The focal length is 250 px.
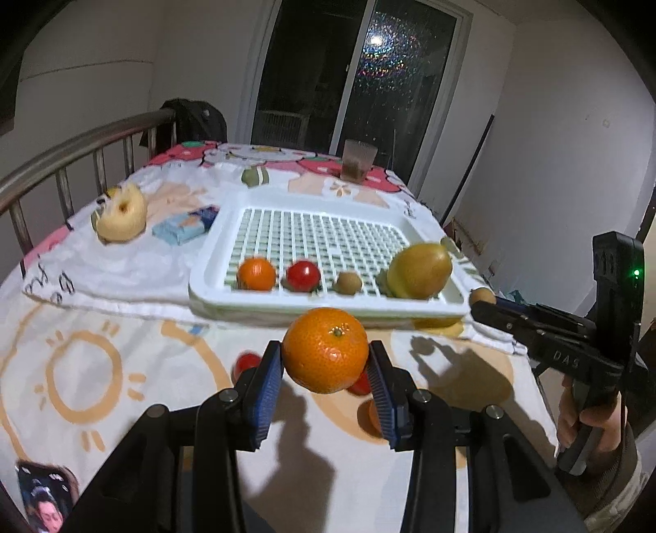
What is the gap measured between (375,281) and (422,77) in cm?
215.3

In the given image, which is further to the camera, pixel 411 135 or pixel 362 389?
pixel 411 135

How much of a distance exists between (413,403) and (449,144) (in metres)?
2.25

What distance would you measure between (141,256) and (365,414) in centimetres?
29.7

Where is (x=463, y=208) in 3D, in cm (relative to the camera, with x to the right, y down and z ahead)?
(126.2, -66.9, 196.2)

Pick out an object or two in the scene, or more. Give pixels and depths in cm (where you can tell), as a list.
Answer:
- cut apple [120,212]: 24.5 cm
- small brown fruit [349,283]: 26.0 cm
- glass [359,161]
- white slatted tray [254,301]: 20.5 cm
- blue packet [185,226]: 29.6 cm
- tomato [302,276]: 24.7 cm

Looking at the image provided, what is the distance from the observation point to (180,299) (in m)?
0.21

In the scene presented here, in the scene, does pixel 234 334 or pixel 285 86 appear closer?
pixel 234 334

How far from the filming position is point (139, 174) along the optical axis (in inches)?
18.23

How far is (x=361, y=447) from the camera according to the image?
16.3 cm

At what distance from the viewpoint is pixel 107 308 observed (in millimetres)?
188

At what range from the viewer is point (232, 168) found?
50.1cm

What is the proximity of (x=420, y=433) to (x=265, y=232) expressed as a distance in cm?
32.2

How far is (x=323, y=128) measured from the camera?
1847 mm

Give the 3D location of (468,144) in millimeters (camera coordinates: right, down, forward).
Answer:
(1236, -1174, 1656)

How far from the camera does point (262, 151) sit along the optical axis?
0.74 meters

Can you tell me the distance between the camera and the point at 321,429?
0.17m

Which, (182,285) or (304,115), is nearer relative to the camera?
(182,285)
